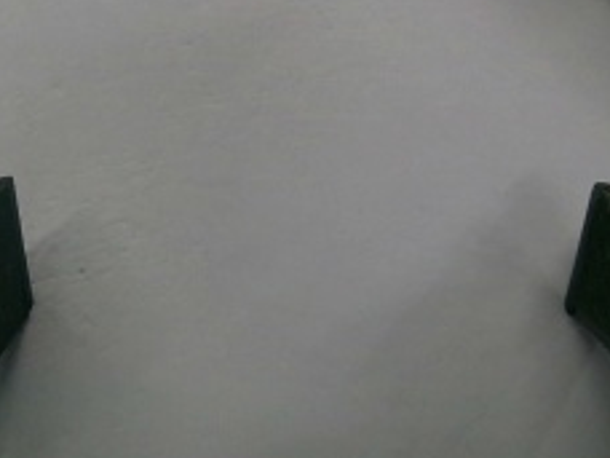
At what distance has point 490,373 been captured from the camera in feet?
0.32

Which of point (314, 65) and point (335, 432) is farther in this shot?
point (314, 65)

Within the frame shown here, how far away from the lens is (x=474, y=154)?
115mm

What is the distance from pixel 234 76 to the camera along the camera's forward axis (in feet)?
0.38

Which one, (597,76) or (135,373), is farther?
(597,76)

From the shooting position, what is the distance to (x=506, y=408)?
0.10 metres

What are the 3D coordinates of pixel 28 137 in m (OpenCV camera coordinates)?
(-0.053, -0.017, 0.106)

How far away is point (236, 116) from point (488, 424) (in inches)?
2.77

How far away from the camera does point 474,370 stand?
98mm

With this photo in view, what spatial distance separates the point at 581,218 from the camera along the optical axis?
0.11 m

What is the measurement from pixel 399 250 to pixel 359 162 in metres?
0.02

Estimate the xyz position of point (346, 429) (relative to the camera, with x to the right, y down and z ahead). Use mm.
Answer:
(6, 31, 92)

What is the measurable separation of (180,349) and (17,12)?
0.266ft

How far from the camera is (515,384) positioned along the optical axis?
0.321 feet

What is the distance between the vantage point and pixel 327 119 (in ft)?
0.38

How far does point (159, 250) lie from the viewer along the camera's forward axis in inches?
3.95

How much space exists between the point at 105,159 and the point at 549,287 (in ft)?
0.27

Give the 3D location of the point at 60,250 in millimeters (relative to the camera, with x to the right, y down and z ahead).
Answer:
(-43, 4, 98)

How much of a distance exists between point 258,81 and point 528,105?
0.182 ft

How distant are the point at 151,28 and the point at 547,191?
0.09m
